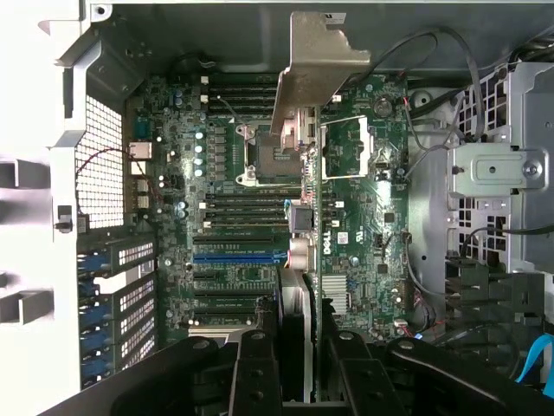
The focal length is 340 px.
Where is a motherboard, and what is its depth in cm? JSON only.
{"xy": [228, 204], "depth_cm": 38.2}
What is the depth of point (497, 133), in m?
0.326
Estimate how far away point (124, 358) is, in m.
0.296
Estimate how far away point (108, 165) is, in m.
0.318
